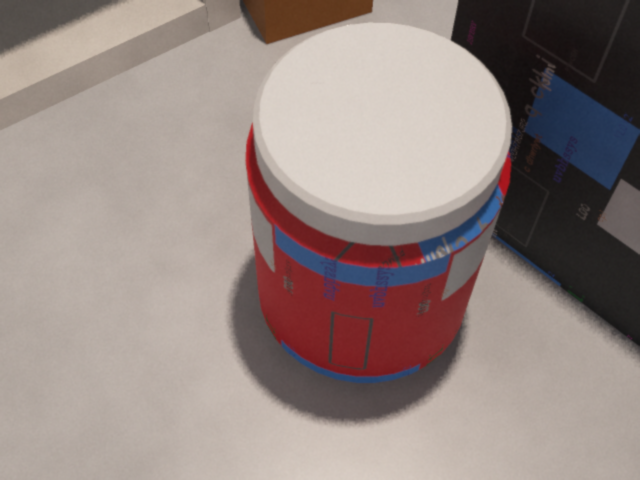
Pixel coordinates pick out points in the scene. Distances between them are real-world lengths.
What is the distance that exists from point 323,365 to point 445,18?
203mm

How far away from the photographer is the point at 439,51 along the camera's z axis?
0.269 metres

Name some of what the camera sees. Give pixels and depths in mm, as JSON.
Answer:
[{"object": "jar", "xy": [374, 196], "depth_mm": 240}]

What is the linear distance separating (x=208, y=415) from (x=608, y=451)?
0.148m

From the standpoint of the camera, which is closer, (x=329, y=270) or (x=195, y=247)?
(x=329, y=270)

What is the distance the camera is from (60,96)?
40.0 centimetres

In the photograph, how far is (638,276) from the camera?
31.4cm

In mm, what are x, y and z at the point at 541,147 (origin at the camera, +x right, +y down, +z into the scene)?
(78, -33, 308)

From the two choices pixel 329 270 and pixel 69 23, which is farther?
pixel 69 23

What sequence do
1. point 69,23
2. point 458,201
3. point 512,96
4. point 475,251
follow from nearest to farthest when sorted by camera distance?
point 458,201 → point 475,251 → point 512,96 → point 69,23

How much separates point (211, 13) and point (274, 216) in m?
0.193

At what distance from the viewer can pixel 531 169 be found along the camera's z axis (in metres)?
0.320

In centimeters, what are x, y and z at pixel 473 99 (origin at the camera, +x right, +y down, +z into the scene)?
(4.6, -4.2, 25.9)

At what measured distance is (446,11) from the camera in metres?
0.437

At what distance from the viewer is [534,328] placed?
345 mm

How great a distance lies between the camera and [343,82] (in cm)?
26.2

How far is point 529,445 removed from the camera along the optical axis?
0.321 m
